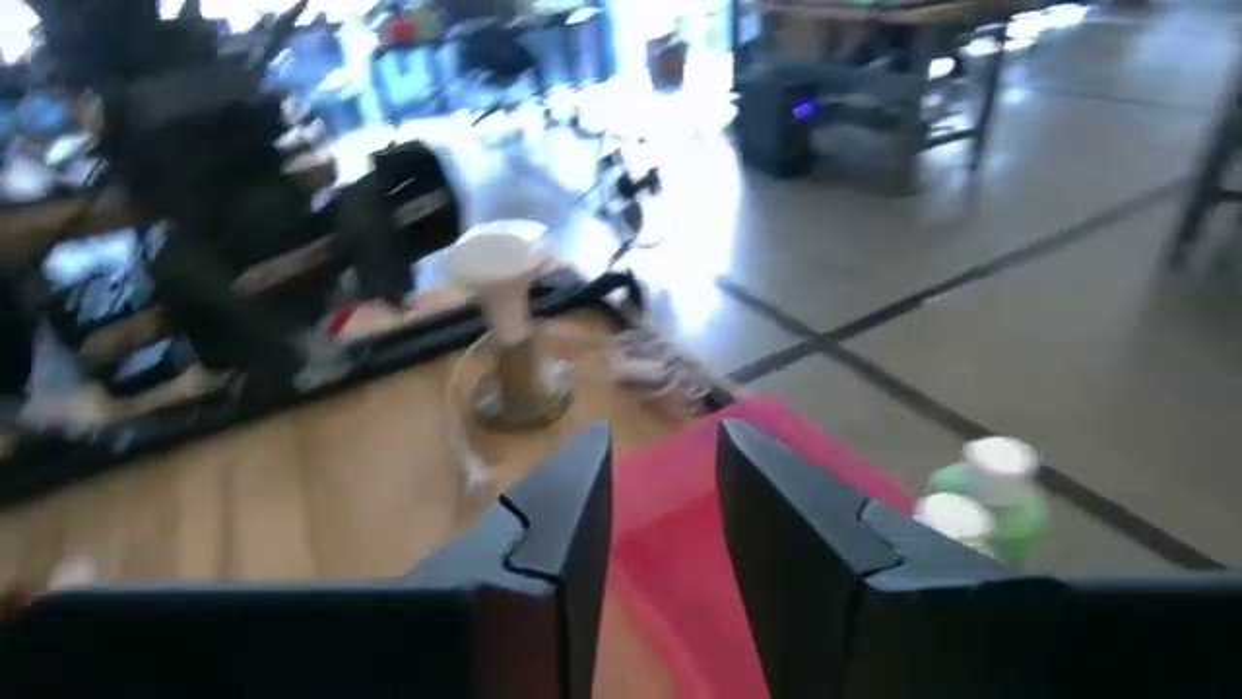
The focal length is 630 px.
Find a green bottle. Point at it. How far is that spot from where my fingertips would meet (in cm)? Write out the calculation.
Where the fingertips would meet: at (678, 451), depth ≈ 10.9 cm
Green bottle: at (990, 476), depth ≈ 28.8 cm
Forward = object depth - fingertip depth = 28.8 - 10.9 = 17.9 cm
Right of the fingertips ≈ 16.1 cm
Down from the fingertips ≈ 4.3 cm
Distance = √(forward² + right² + down²) = √(17.9² + 16.1² + 4.3²) = 24.5 cm
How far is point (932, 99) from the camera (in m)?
3.121
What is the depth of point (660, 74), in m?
4.929
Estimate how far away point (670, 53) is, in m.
4.859
